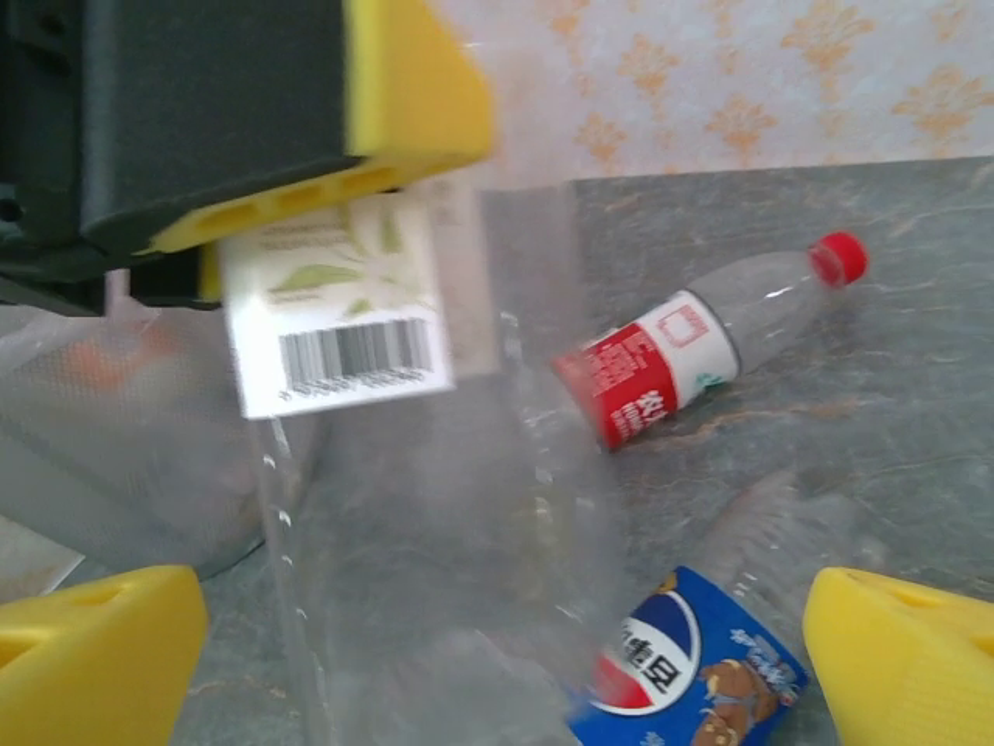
Looking from the bottom of the picture upward, is the blue-labelled bottle located at x=699, y=669 seen later than the red-labelled bottle located at x=684, y=358?
no
If each object's y is its pixel distance from the top edge of the image, which is nearer zero, the red-labelled bottle located at x=684, y=358 or the blue-labelled bottle located at x=699, y=669?
the red-labelled bottle
Drag the red-labelled bottle located at x=684, y=358 horizontally toward the nearest side edge of the frame. Which of its sides is at the front, right or left?
right
